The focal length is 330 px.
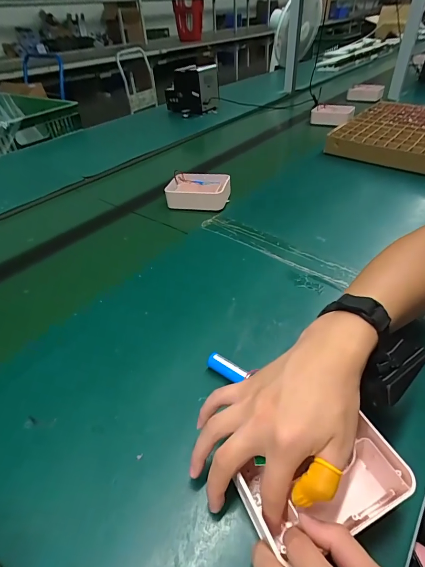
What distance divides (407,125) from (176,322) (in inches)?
34.01

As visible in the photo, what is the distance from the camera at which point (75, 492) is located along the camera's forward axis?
0.30m

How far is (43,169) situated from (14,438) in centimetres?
94.1

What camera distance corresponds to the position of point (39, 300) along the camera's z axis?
0.49 meters

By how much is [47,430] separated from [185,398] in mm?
145

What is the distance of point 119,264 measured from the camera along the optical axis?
0.56m

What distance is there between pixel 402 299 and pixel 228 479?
235 mm

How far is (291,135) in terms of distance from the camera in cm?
104.3

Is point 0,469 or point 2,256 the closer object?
point 0,469

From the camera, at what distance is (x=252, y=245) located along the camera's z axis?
56.8 centimetres

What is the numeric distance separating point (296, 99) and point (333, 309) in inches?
53.07

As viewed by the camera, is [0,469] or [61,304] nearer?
[0,469]

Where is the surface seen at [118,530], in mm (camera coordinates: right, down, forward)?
(-79, 209, 276)

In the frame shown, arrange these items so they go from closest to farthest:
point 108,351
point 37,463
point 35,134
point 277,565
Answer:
1. point 277,565
2. point 37,463
3. point 108,351
4. point 35,134

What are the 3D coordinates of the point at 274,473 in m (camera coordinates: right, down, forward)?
(0.045, 0.139, 0.240)

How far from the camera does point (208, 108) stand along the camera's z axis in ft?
4.16

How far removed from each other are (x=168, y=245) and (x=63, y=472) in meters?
0.38

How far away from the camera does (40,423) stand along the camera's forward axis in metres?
0.34

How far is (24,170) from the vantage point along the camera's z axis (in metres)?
0.99

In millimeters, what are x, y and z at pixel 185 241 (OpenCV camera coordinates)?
(-50, -76, 597)

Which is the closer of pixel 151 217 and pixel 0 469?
pixel 0 469

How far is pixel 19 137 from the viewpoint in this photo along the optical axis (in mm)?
1429

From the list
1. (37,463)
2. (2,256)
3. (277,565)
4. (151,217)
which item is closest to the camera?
(277,565)
